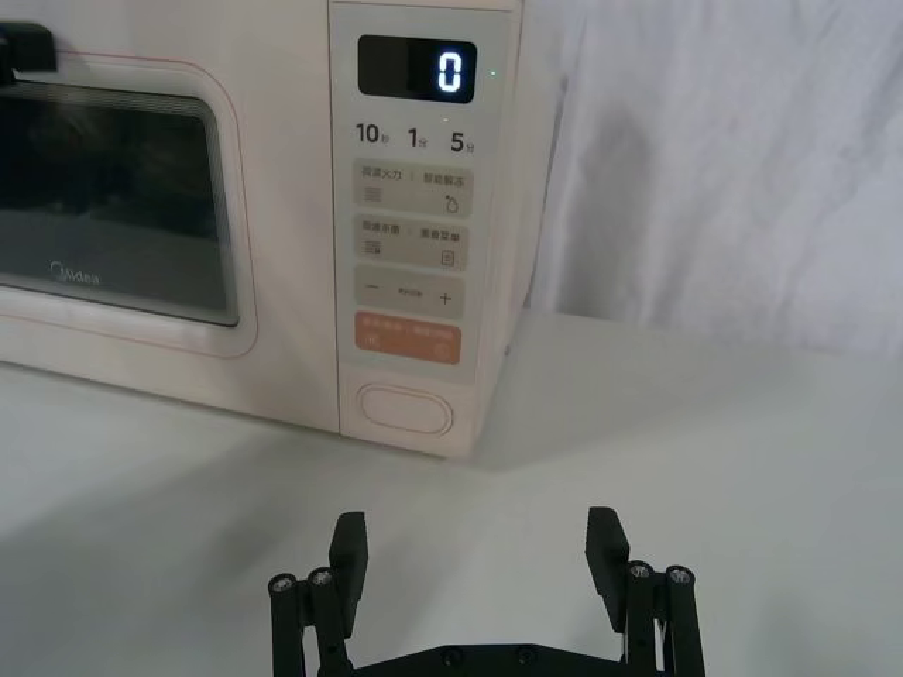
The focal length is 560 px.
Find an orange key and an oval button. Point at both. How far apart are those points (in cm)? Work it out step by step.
Orange key: pixel (408, 340), depth ≈ 29.8 cm
Oval button: pixel (408, 411), depth ≈ 32.0 cm
Gap across the image ≈ 4.0 cm
Depth gap = 32.0 - 29.8 = 2.2 cm
Total distance = sqrt(gap across the image^2 + depth gap^2) = sqrt(4.0^2 + 2.2^2) = 4.6 cm
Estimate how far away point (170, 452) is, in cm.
33.3
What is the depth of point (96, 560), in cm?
26.3
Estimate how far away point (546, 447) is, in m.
0.37
